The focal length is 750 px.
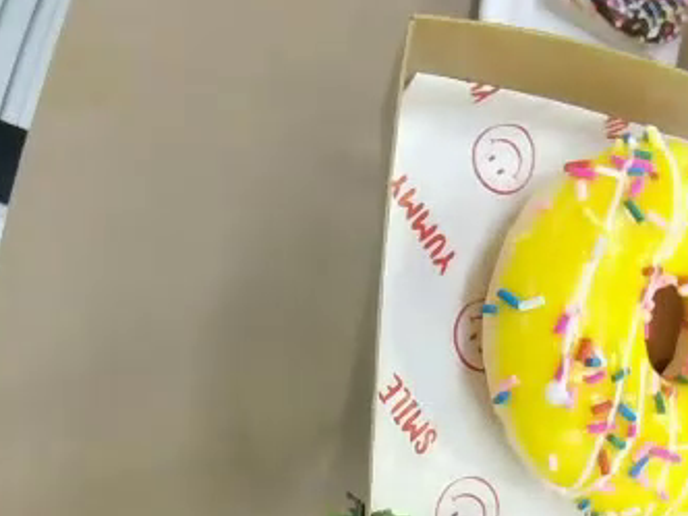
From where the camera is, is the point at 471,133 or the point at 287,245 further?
the point at 287,245

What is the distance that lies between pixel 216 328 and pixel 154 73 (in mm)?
159

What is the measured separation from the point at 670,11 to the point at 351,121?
0.244 metres

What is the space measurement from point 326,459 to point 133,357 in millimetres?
127

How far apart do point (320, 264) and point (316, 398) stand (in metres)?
0.079

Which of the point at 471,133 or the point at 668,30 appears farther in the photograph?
the point at 668,30

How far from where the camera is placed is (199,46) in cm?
44.5

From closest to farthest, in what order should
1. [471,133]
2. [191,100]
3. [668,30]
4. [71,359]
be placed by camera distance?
[471,133] → [71,359] → [191,100] → [668,30]

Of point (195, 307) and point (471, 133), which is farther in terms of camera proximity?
point (195, 307)

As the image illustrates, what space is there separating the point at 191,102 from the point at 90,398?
18.3 cm

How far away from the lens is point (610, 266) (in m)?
0.163

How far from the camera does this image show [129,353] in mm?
412

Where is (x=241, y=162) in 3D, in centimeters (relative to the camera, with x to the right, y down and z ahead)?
(-6.0, -5.7, 44.1)

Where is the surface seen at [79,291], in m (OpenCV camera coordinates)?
(-0.150, 0.016, 0.410)

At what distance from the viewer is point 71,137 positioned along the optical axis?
421mm

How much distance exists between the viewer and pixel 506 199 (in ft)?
0.657

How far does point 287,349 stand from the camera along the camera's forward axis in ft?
1.417

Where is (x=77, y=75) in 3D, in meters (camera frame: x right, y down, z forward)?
(-0.159, -0.113, 0.426)

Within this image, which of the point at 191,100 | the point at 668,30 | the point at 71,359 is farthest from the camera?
the point at 668,30

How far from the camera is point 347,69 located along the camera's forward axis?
463mm

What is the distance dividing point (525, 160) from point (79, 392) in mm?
299

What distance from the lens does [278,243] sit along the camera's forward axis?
43.9 cm

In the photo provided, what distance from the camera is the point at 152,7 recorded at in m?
0.442
